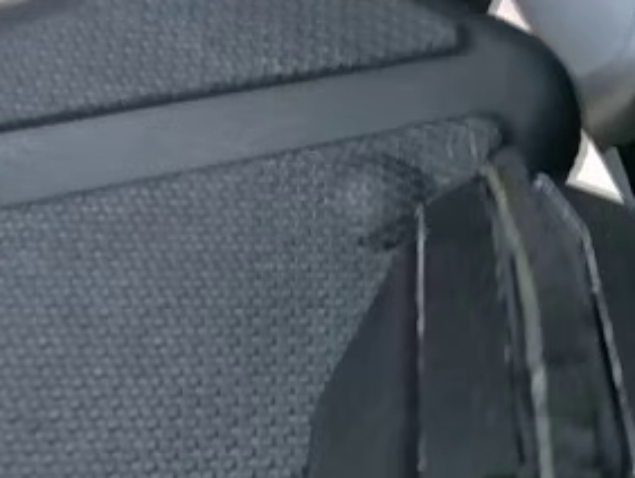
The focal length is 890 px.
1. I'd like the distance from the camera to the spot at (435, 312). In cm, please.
approx. 6.7 centimetres
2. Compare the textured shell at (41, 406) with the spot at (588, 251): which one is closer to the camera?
the spot at (588, 251)
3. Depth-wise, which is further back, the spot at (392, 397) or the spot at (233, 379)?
the spot at (233, 379)
